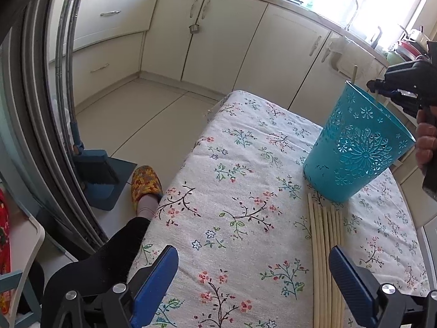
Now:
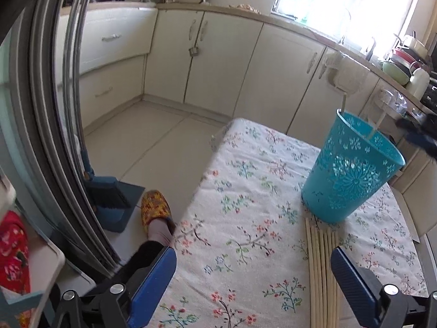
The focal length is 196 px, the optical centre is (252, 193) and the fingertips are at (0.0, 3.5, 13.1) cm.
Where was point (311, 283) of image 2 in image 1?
[315, 265]
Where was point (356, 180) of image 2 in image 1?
[366, 153]
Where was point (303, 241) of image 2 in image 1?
[306, 218]
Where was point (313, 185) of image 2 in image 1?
[317, 158]
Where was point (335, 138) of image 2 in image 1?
[345, 107]
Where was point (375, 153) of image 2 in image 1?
[388, 125]
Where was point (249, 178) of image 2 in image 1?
[247, 148]
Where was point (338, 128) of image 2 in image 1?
[348, 97]
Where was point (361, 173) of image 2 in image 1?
[371, 146]
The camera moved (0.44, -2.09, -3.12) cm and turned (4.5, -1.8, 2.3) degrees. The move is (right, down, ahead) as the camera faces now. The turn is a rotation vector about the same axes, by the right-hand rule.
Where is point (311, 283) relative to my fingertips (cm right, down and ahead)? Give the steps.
Same point in image 1: (315, 265)
Lens distortion: too large to triangulate
Estimated depth ≈ 22.5 cm
Right of the camera ≈ 7.6 cm
Down from the camera ≈ 11.5 cm
From the fingertips = (right, down, depth) − fingertips = (7.6, 11.5, 22.5) − (0.0, 3.5, 13.1) = (7.6, 8.0, 9.4) cm
Between the fingers? no
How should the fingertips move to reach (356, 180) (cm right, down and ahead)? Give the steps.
Same point in image 1: (366, 153)
Lens distortion: too large to triangulate
Estimated depth ≈ 24.2 cm
Right of the camera ≈ 14.3 cm
Down from the camera ≈ -1.8 cm
From the fingertips = (right, down, depth) − fingertips = (14.3, -1.8, 24.2) − (0.0, 3.5, 13.1) = (14.3, -5.3, 11.1) cm
Between the fingers? no
